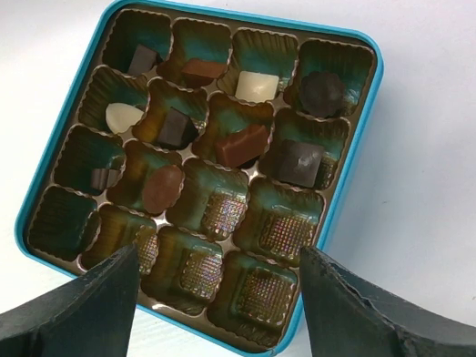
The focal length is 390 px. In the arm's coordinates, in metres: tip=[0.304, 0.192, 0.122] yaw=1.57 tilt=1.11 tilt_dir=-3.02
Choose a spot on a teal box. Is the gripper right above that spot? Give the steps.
Teal box: at (248, 269)
Going straight down, the gripper lands at: (259, 269)
Error right in the image ≈ -0.006 m
Error up in the image ≈ 0.001 m
Image right, in the arm's axes = (cos(yaw), sin(yaw)) = (cos(1.57), sin(1.57)) = (0.001, 1.000)
Image up, in the arm's axes = (-sin(yaw), cos(yaw)) = (-1.000, 0.001)
Move = error right × image right + error up × image up = -0.006 × (0.001, 1.000) + 0.001 × (-1.000, 0.001) = (-0.001, -0.006) m
Goal = tip + move = (0.304, 0.192) + (-0.001, -0.006) = (0.303, 0.186) m
Distance to move = √((-0.001)² + (-0.006)²) = 0.006 m
Lined up (within 0.02 m)? 0.006 < 0.02, so yes
